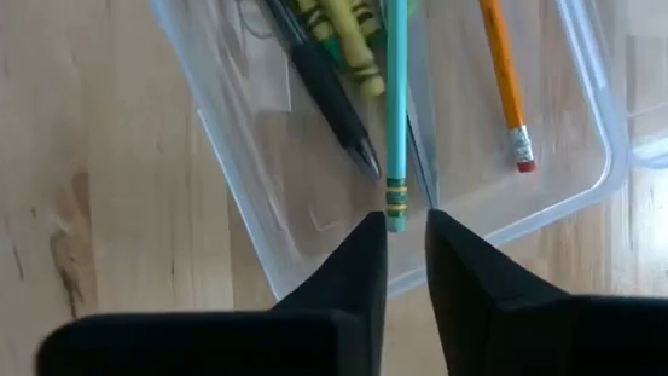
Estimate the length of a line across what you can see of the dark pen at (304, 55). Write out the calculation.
Physical span ≈ 1.0 cm
Edge pixels: (294, 62), (318, 47)
Span in the image = sqrt((318 - 294)^2 + (62 - 47)^2) = 28 px
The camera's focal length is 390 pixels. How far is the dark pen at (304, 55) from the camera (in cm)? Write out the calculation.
Depth = focal length * physical span / span in the image = 390 * 1.0 / 28 = 13.9 cm
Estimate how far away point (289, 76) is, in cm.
14.5
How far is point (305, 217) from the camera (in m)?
0.149
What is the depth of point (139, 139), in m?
0.135
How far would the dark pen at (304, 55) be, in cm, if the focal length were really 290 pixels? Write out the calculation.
Depth = focal length * physical span / span in the image = 290 * 1.0 / 28 = 10.4 cm
